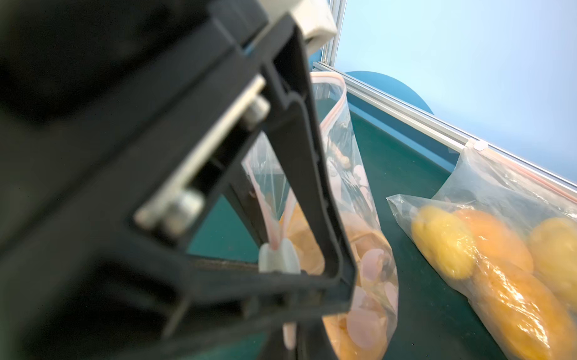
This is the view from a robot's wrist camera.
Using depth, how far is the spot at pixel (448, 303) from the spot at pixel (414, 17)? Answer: 20.0 inches
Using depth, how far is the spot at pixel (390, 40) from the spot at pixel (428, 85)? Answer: 5.6 inches
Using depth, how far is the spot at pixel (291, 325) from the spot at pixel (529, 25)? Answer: 20.3 inches
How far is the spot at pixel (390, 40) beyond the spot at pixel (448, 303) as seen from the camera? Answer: 9.4 inches
